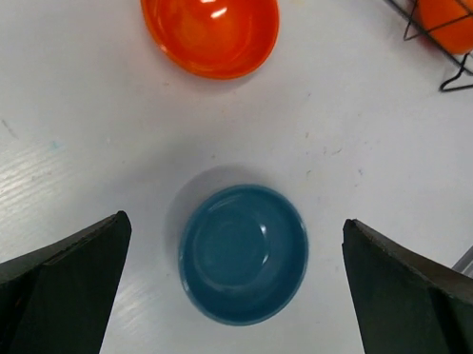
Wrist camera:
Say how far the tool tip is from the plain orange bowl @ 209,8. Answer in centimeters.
Approximately 23.3 cm.
